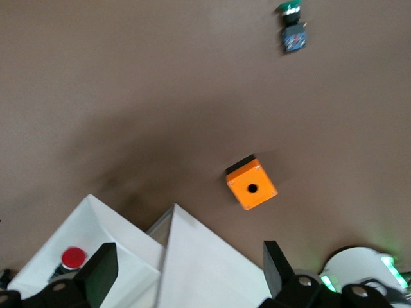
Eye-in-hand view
Still short of the red button near (x=72, y=258) after the jaws advance 20 inches straight ahead? Nope.
Determine, in the wrist camera frame, whether the TCP must shift up or down to point straight at the red button near (x=72, y=258). Looks like down.
Horizontal alignment with the red button near (x=72, y=258) requires moving which way, left or right? For the red button near (x=72, y=258), it's left.
